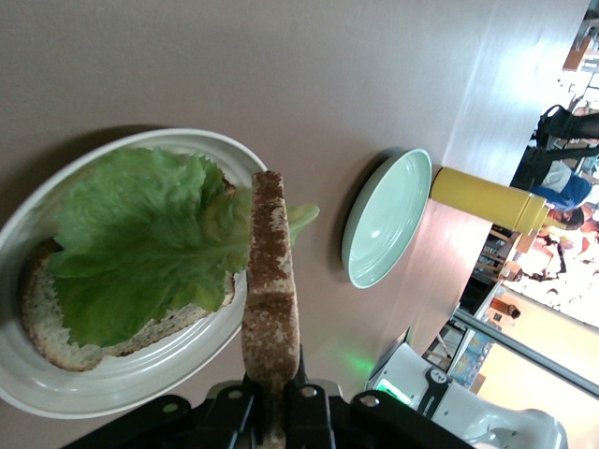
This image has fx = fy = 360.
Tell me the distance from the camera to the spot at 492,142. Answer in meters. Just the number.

0.835

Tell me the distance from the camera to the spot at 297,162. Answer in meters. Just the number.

0.324

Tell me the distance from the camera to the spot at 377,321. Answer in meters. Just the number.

0.714

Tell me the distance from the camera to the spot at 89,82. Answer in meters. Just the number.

0.178

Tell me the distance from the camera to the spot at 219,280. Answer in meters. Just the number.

0.201

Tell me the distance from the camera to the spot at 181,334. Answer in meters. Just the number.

0.287

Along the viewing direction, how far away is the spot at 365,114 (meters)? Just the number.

0.375

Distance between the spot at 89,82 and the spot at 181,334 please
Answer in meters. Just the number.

0.191

